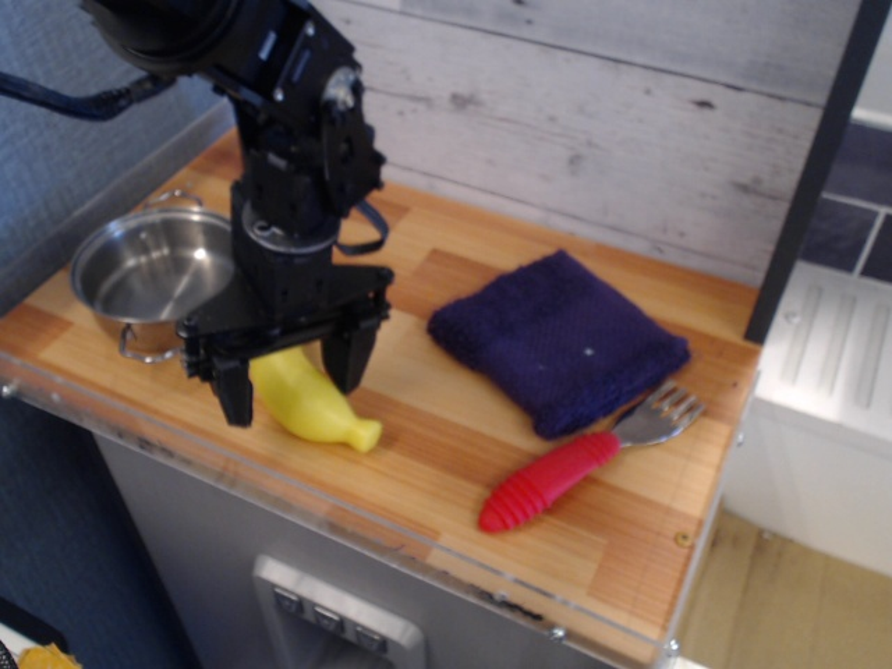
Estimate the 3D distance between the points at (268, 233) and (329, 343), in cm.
10.2
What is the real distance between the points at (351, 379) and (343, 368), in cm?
0.7
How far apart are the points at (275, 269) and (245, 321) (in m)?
0.032
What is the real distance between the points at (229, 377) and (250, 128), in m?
0.110
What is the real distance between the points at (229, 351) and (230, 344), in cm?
0.4
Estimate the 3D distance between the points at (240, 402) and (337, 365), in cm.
5.8
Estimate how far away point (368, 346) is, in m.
0.409
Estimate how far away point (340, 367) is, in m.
0.425
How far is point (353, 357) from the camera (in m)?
0.409
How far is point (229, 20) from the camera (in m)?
0.221
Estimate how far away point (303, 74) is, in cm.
27.2
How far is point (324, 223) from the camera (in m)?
0.342
